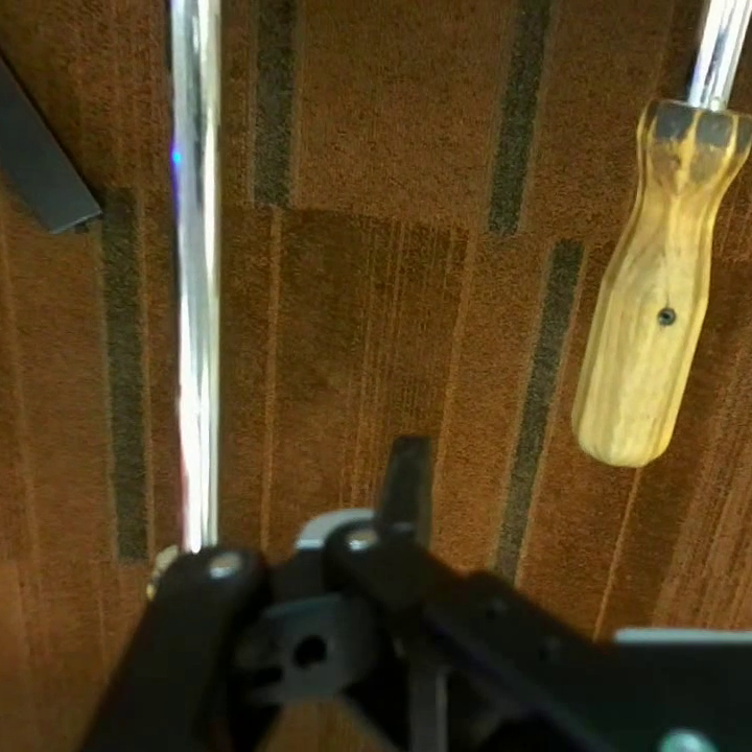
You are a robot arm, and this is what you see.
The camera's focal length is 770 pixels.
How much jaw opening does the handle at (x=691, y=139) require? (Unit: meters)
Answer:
~0.034 meters.
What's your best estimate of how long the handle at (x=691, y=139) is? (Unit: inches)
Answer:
~4.5 inches.
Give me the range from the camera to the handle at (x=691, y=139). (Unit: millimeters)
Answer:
~221 millimeters.
